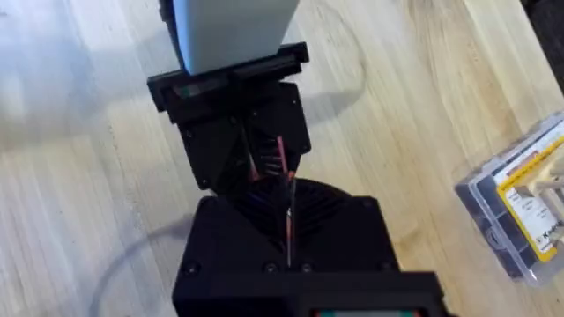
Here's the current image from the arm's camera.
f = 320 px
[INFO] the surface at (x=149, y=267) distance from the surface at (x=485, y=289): 368 mm.
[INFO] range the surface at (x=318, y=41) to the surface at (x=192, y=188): 220 mm.
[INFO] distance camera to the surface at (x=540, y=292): 382 mm.
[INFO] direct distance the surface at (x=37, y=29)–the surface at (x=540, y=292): 626 mm.
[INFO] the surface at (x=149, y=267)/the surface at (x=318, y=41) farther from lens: The surface at (x=318, y=41).
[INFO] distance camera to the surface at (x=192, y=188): 327 mm.
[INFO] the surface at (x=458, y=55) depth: 413 mm.
